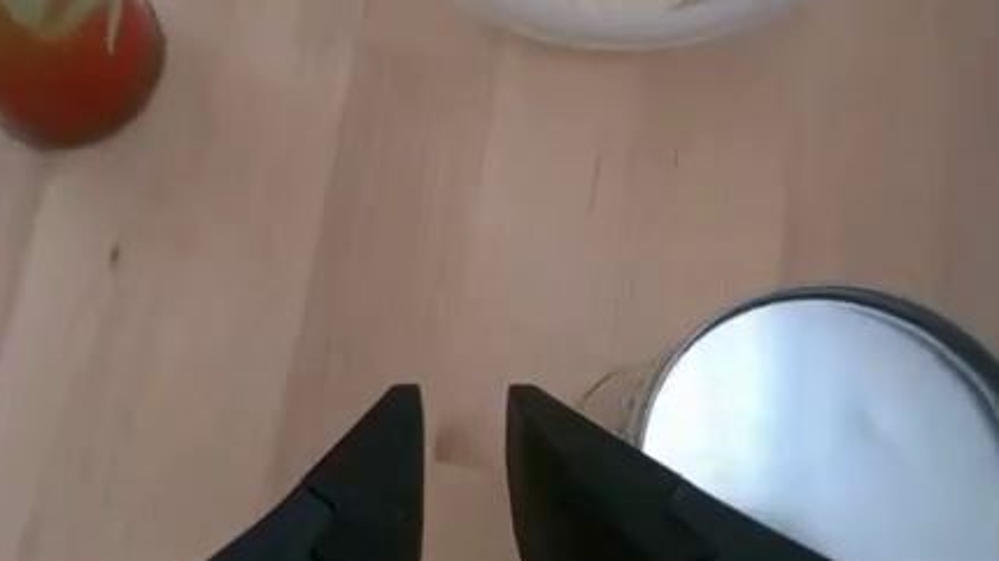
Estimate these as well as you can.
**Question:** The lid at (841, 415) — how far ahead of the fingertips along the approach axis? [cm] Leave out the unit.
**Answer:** 1.3

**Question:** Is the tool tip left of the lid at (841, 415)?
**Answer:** yes

